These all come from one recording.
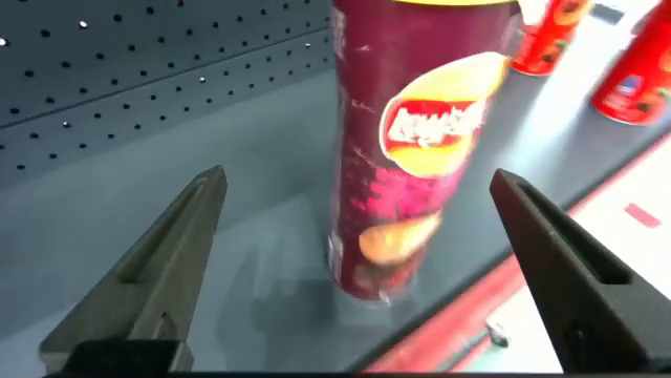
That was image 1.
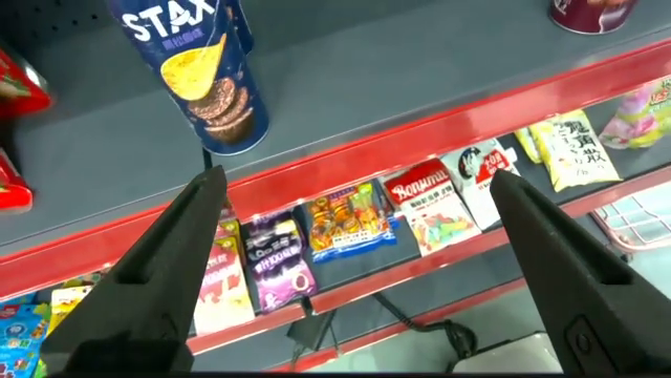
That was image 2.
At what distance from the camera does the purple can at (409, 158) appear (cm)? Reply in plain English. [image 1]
The purple can at (409, 158) lies at roughly 14.4 centimetres from the camera.
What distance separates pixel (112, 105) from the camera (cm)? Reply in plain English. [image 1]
Measured from the camera, pixel (112, 105) is 31.7 centimetres away.
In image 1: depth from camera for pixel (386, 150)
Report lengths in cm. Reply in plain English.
Pixel (386, 150) sits 14.4 centimetres from the camera.
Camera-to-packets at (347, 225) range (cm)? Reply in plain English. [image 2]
The distance from the camera to the packets at (347, 225) comes out to 65.9 centimetres.
